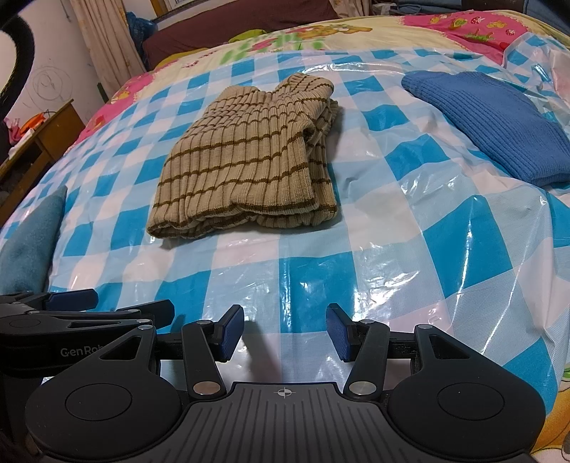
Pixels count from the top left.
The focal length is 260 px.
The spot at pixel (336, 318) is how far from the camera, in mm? 110 mm
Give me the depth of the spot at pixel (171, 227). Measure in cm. 24.5 cm
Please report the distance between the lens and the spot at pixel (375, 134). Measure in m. 0.267 m
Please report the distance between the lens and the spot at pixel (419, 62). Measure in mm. 383 mm
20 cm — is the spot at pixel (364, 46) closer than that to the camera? No
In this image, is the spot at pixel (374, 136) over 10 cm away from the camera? Yes
